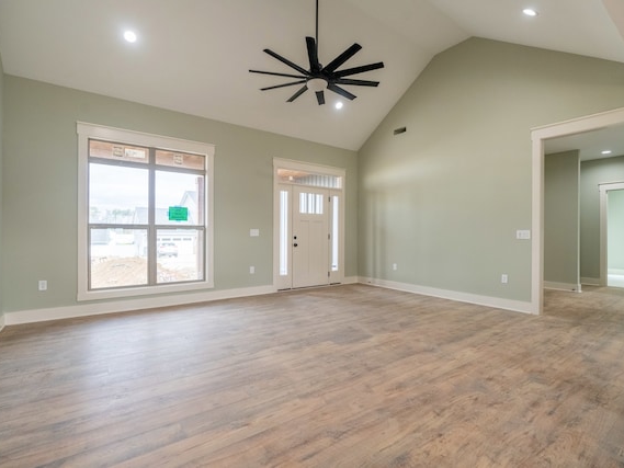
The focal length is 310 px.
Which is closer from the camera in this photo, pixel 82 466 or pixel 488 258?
pixel 82 466

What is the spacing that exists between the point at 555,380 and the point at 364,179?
5.39 metres

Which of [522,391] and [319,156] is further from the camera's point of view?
[319,156]

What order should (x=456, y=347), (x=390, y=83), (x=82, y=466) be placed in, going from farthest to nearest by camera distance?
(x=390, y=83)
(x=456, y=347)
(x=82, y=466)

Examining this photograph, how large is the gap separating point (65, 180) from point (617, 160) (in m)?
10.4

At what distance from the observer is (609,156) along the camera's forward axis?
6831 mm

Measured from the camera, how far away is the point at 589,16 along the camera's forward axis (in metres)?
3.14

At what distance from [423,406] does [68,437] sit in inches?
82.3

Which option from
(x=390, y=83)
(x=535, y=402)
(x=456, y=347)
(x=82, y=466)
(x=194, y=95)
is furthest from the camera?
(x=390, y=83)

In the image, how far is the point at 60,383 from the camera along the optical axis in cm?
241

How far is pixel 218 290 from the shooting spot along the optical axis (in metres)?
5.41

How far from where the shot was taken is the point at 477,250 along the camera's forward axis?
199 inches

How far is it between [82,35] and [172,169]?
6.28 ft

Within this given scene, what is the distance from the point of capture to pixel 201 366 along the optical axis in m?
2.69

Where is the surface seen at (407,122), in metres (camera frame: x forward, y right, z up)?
(6.19, 1.90, 2.22)

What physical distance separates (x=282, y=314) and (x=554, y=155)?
6.74 meters

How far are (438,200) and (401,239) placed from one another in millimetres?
1078

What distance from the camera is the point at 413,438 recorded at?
1716 millimetres

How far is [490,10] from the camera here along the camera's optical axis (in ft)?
12.7

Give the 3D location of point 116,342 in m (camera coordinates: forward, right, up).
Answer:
(3.28, -2.01, -1.12)

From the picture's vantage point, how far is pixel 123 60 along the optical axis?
13.5 feet

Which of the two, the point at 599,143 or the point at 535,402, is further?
the point at 599,143

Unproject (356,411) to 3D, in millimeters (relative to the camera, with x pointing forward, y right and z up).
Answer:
(1989, 288, -1128)
